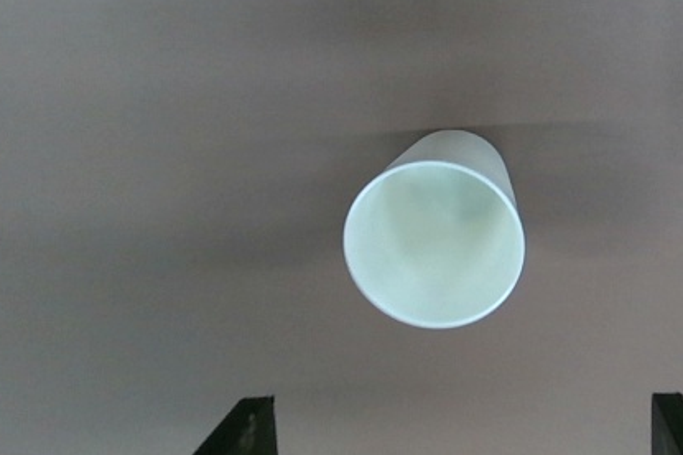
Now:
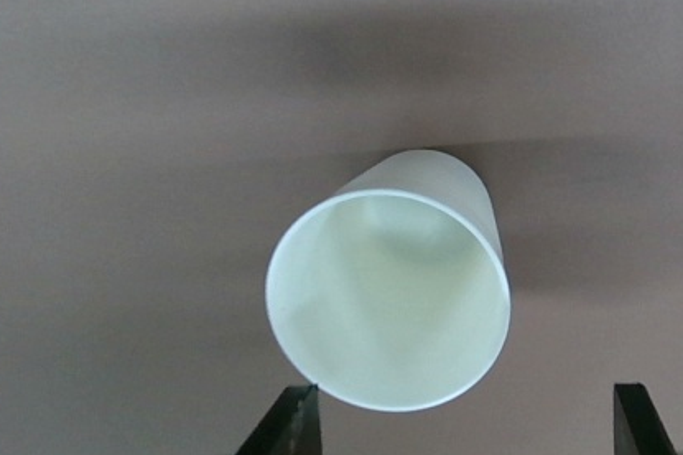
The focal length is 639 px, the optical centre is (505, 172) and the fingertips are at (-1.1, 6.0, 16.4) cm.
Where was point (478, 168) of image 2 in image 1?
[497, 145]
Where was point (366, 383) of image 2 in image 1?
[413, 308]
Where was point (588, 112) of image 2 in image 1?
[586, 101]
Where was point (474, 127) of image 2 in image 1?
[494, 110]
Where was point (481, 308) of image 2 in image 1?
[503, 252]
